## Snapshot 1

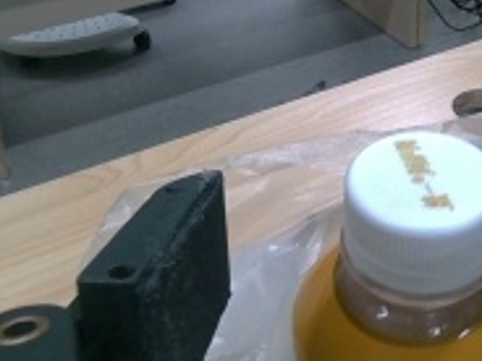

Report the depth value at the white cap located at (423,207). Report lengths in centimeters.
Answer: 9.6 cm
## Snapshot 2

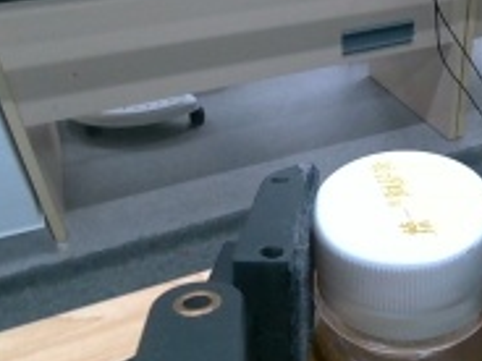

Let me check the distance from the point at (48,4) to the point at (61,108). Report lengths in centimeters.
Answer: 23.7 cm
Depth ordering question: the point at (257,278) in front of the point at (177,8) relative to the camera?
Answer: yep
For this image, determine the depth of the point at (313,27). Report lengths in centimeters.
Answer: 141.7 cm
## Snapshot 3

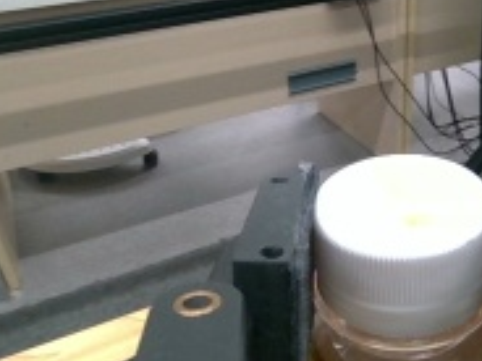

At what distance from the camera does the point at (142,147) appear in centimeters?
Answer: 196.6 cm
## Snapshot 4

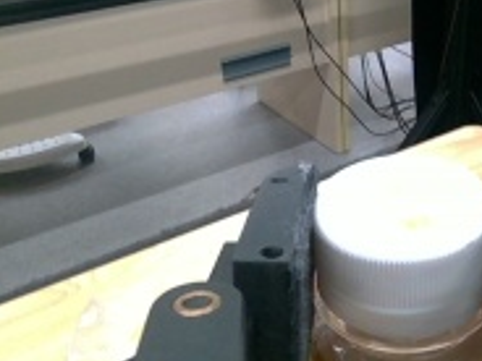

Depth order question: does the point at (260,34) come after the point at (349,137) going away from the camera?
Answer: nope
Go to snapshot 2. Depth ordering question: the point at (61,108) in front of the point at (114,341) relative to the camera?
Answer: nope
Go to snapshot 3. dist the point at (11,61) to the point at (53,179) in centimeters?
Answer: 76.3 cm
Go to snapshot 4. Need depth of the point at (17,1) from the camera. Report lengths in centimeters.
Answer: 100.6 cm
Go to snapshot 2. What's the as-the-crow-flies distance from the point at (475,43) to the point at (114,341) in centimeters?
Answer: 151.5 cm
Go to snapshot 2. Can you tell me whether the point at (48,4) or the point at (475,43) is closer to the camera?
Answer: the point at (48,4)
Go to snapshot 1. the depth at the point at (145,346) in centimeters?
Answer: 7.1 cm
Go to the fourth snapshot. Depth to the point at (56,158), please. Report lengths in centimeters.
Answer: 193.3 cm
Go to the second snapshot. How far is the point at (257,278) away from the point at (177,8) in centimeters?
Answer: 131.7 cm
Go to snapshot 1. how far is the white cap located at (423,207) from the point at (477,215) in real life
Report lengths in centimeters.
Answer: 1.0 cm
